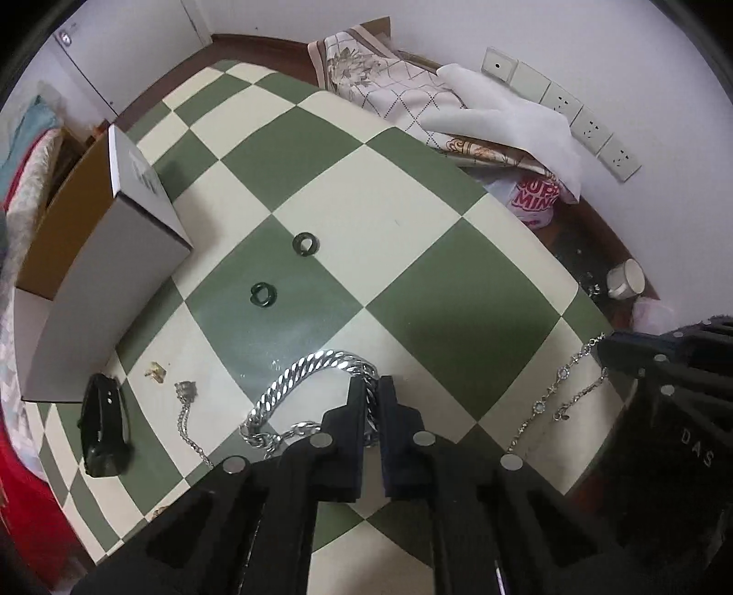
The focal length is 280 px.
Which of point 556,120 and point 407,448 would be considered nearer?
point 407,448

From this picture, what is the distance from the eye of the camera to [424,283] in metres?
0.139

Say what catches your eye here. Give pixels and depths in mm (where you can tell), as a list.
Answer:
- black bangle (101, 425)
- small pendant (185, 402): 131 mm
- heavy curb chain (316, 366)
- green-and-cream checked worktop (458, 297): 136 mm
- open white box (114, 283)

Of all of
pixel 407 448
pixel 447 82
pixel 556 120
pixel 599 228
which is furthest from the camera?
pixel 599 228

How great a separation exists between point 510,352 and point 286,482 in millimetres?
118

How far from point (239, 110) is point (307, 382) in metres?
0.233

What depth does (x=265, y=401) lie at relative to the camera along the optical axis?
0.425 feet

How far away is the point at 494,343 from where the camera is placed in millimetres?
130

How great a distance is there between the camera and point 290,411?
0.128 metres

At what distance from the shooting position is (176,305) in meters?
0.144

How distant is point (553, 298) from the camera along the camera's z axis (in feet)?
0.438

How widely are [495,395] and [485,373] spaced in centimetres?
1.3

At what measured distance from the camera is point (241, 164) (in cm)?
16.4

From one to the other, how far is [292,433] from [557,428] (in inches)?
5.54

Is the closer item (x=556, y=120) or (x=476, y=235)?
(x=476, y=235)

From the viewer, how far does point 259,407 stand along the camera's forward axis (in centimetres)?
12.9

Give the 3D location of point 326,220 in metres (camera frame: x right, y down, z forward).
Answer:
(-0.023, -0.050, 0.149)

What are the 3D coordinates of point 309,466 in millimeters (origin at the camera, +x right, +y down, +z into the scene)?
(-16, 43, 68)
